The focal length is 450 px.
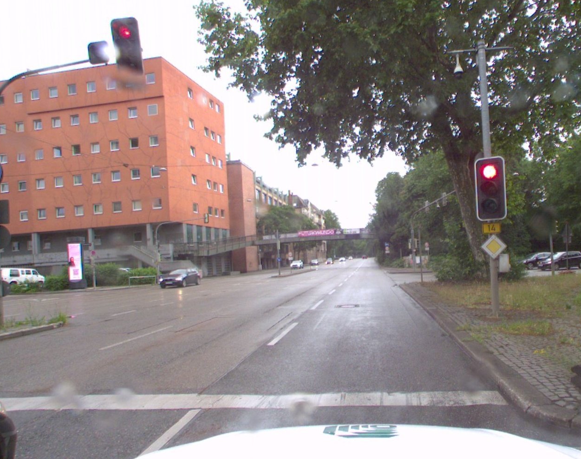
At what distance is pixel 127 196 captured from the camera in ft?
201

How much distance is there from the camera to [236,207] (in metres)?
81.0

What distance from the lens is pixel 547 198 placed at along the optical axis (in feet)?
195

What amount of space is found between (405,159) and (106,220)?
49.4 m

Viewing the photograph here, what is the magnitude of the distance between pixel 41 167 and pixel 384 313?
64554mm

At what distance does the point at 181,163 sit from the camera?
6303cm

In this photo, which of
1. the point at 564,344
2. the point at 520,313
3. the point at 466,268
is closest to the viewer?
the point at 564,344

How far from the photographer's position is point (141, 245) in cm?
6364

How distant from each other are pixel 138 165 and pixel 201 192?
956 cm

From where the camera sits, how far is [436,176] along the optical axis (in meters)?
51.3

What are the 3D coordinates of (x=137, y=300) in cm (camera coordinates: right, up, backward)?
(-710, -341, -2265)

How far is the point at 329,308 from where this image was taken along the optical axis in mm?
13830

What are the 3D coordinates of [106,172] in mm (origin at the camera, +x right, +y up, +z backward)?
(-22983, 6983, -62154)

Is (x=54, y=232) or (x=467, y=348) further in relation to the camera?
(x=54, y=232)

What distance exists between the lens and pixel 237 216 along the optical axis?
80.9 meters

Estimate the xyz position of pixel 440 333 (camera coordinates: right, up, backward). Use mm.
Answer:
(2917, -1987, -8293)

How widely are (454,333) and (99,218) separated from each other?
60.8 meters

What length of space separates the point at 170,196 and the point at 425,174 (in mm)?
32798

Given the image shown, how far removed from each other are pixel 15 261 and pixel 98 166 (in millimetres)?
17100

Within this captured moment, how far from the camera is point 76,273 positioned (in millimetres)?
44614

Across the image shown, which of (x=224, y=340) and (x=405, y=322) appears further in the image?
(x=405, y=322)

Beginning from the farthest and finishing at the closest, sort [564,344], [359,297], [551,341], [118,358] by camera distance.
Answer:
[359,297]
[118,358]
[551,341]
[564,344]

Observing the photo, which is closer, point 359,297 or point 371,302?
point 371,302
